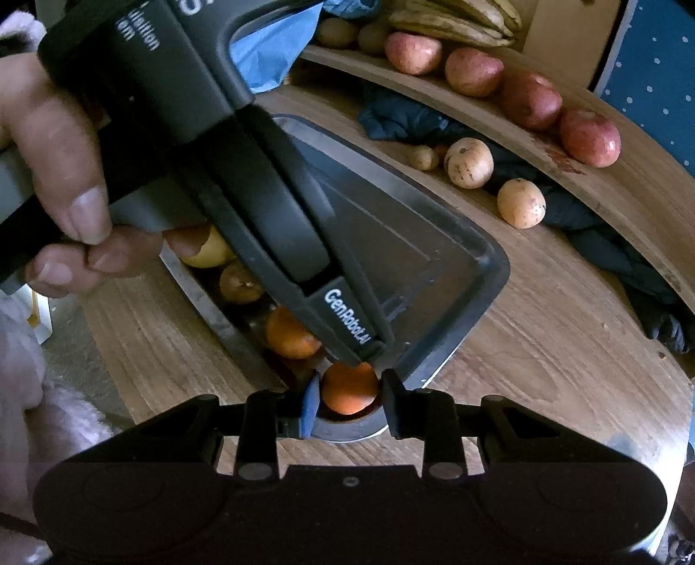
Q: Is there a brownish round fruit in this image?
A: Yep
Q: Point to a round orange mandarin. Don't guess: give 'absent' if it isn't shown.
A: (288, 334)
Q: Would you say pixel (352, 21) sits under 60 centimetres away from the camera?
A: Yep
